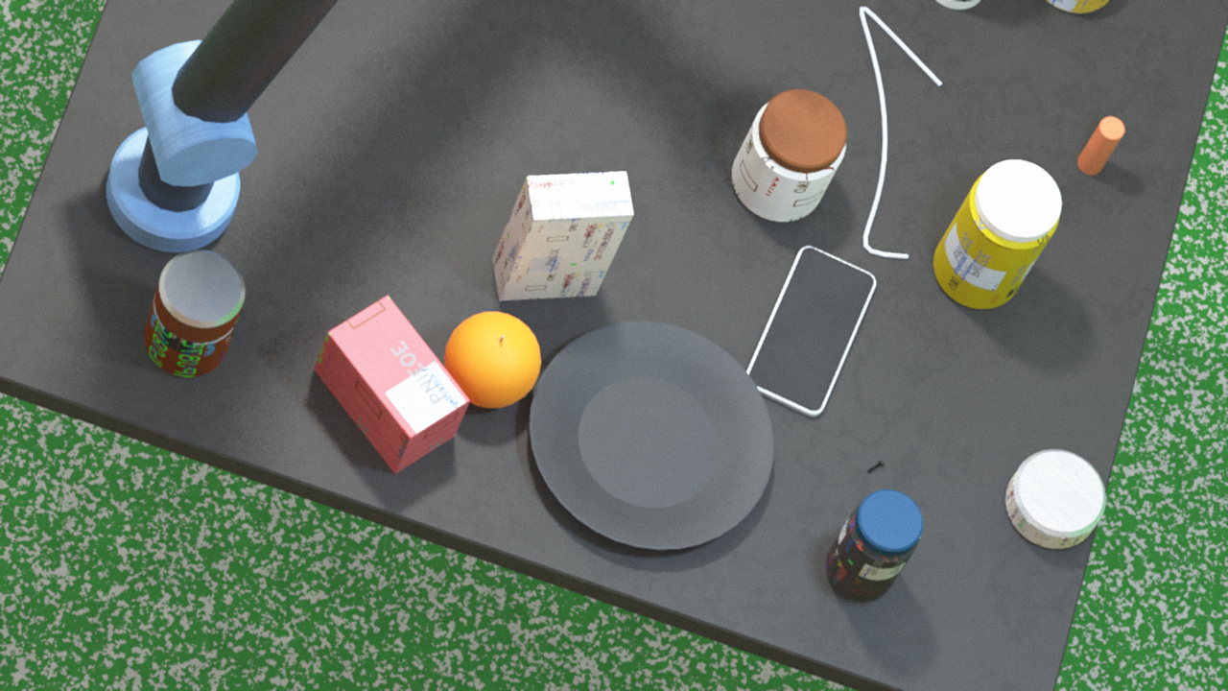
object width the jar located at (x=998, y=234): 0.08 meters.
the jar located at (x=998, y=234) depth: 4.63 meters.
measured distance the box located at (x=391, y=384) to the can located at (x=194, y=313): 0.18 meters.
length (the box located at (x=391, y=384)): 0.14 meters.
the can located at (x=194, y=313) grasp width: 0.07 meters.
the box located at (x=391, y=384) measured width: 0.09 meters.
